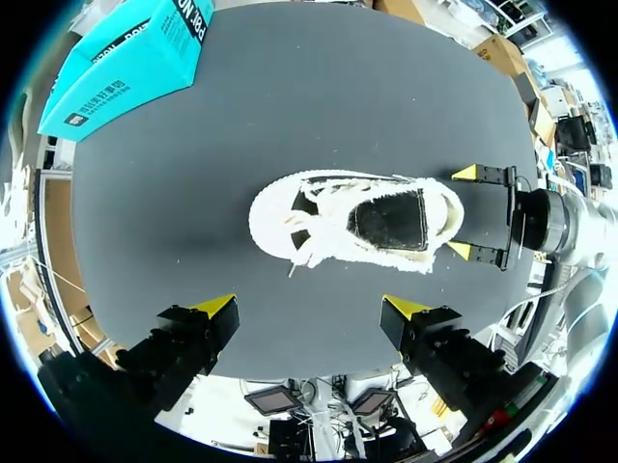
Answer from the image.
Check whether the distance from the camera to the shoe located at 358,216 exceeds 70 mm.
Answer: Yes
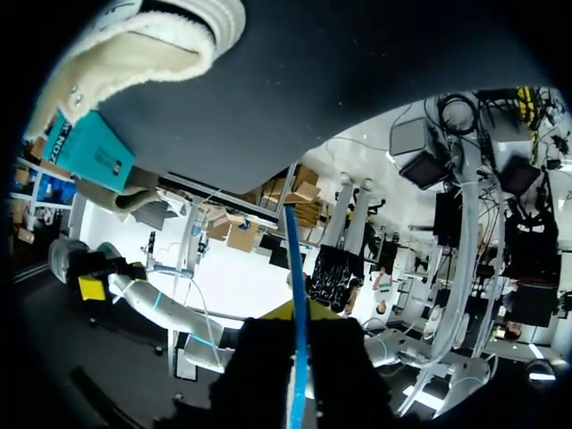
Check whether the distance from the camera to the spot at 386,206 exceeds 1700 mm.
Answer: Yes
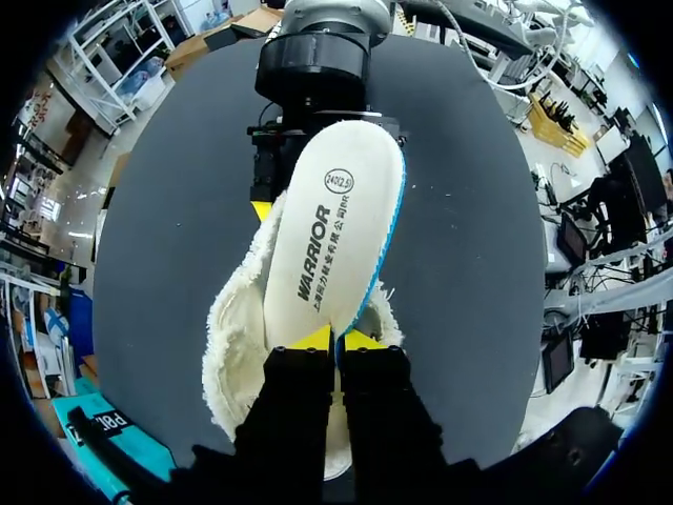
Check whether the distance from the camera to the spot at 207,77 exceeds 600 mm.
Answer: No
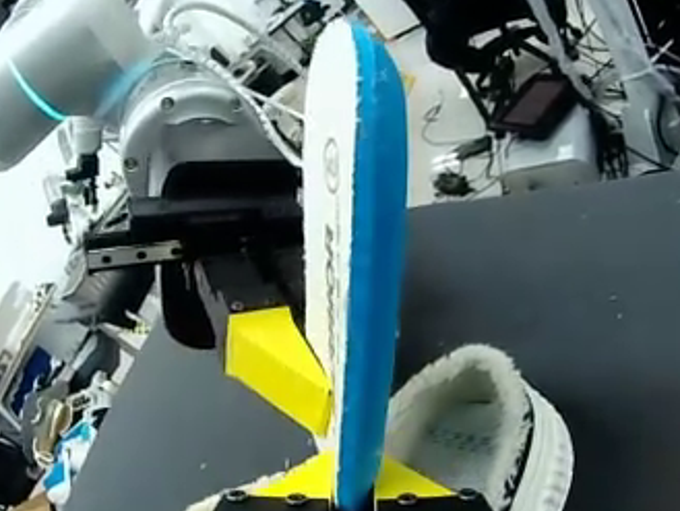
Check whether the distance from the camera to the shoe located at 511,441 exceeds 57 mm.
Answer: Yes
